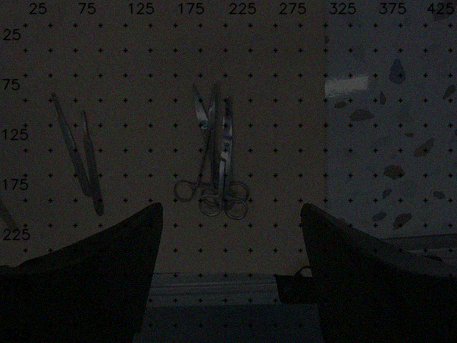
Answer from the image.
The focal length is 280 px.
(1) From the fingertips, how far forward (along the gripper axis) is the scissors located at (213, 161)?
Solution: About 0.118 m
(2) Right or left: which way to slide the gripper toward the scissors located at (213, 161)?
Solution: Left
